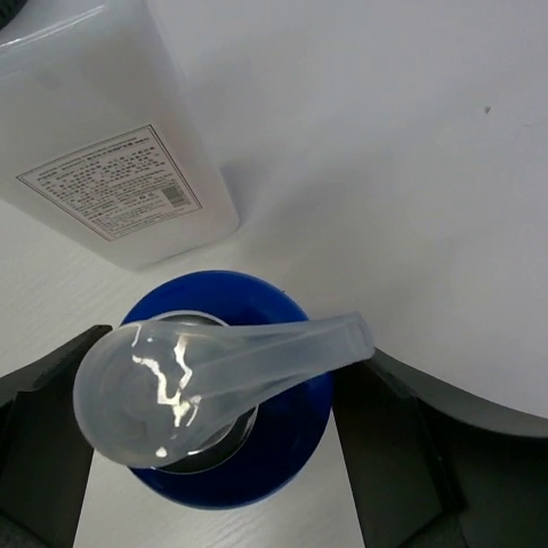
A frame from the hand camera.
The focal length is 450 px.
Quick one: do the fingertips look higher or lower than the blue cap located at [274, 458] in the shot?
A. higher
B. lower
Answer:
A. higher
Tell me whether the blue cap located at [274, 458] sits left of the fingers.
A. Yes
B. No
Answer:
B. No
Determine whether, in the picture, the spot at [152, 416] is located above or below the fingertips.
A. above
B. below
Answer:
B. below
